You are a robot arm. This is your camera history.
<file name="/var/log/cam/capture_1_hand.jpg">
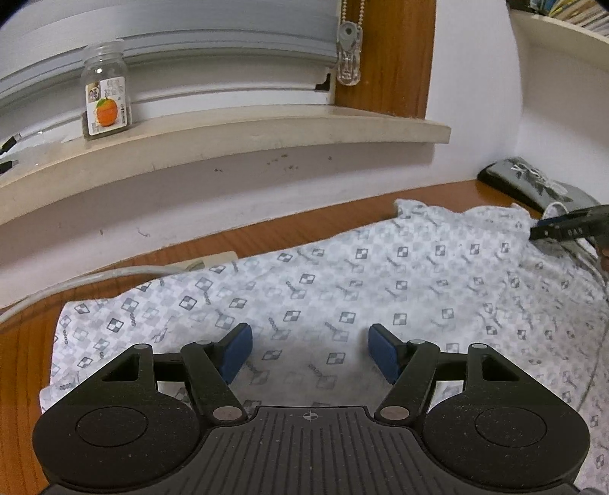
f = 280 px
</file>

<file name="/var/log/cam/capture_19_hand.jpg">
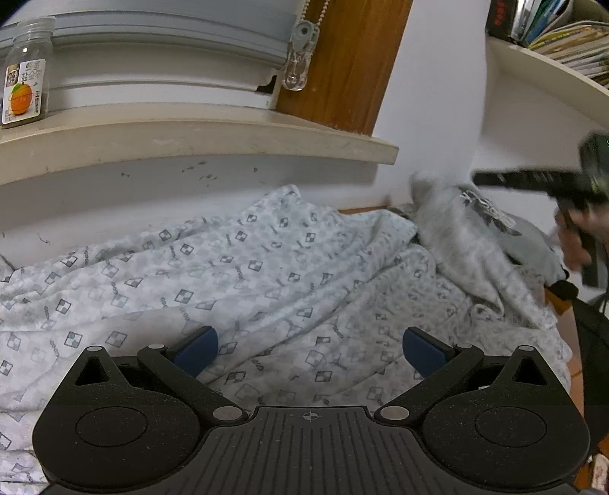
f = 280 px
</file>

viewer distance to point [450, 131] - 51.6 cm
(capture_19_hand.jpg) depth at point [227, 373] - 13.3 cm
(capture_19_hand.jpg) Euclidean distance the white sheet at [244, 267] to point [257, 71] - 25.3 cm
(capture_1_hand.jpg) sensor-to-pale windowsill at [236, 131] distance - 19.2 cm
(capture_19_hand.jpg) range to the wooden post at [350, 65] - 25.7 cm
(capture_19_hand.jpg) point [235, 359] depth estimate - 14.1 cm
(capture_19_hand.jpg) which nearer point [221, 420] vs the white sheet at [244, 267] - point [221, 420]
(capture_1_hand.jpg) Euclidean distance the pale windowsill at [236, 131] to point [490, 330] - 23.6 cm
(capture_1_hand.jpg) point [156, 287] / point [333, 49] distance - 34.3 cm
